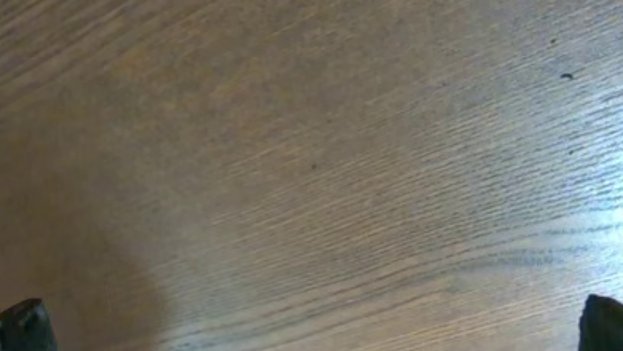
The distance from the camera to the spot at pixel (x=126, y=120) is 0.229 metres.
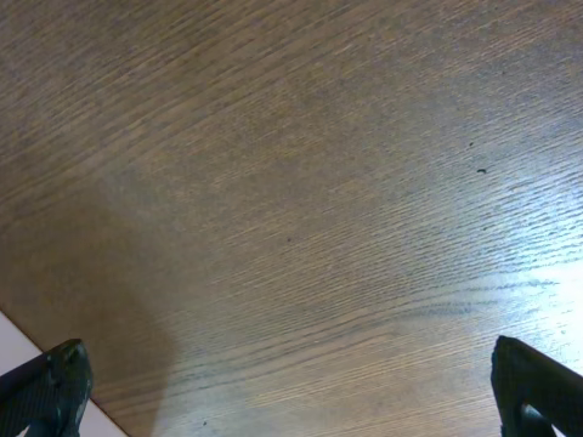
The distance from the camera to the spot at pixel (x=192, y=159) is 0.216 metres.
